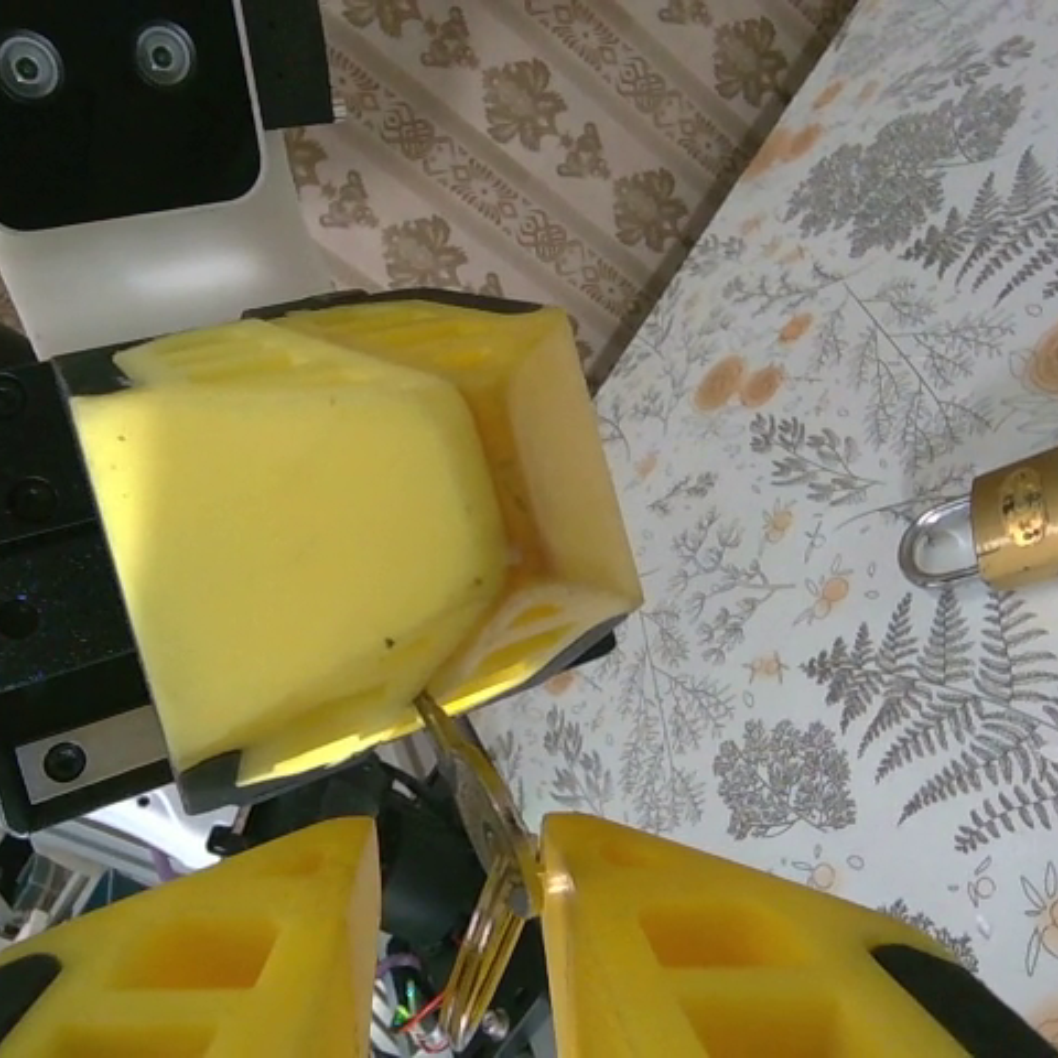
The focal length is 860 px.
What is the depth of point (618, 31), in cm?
67.4
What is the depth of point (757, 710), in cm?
37.6
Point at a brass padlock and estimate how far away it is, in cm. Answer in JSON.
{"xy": [1043, 519], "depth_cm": 28.9}
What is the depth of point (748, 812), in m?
0.355
